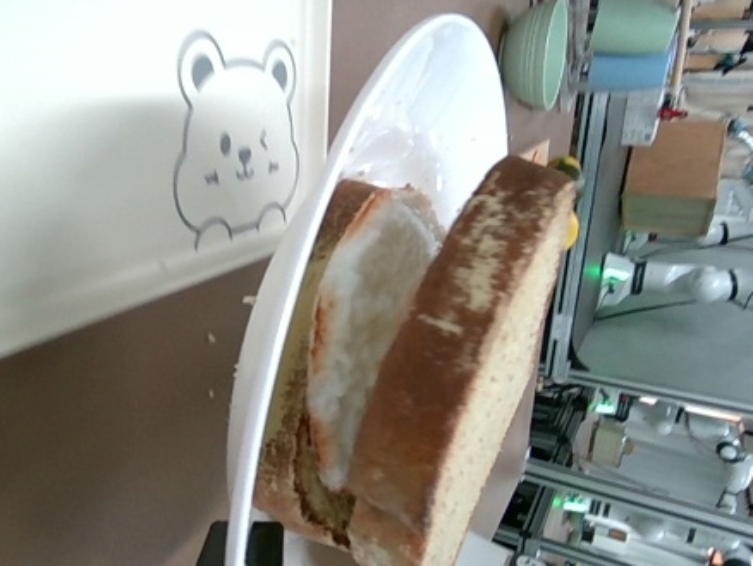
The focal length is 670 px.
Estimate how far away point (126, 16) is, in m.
0.26
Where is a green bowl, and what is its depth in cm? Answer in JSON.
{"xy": [537, 42], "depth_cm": 72.1}
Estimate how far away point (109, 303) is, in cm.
28.1
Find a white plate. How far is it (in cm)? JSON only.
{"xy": [425, 124], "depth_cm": 21.6}
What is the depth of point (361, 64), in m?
0.45
